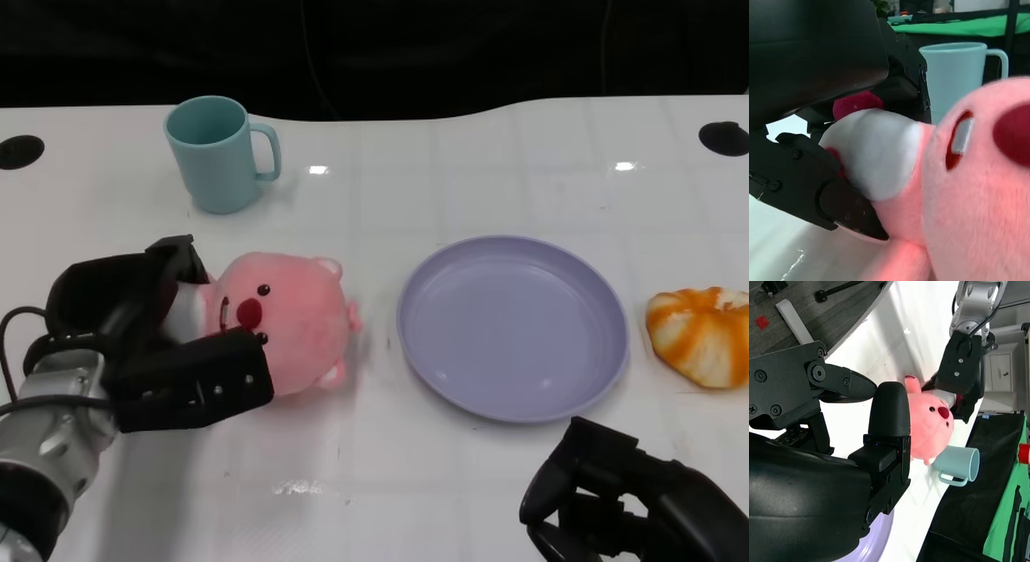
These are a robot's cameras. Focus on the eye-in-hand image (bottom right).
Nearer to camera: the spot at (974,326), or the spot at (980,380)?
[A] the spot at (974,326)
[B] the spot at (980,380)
A
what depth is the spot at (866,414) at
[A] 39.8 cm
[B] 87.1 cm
A
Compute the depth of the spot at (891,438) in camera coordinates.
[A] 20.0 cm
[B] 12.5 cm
B
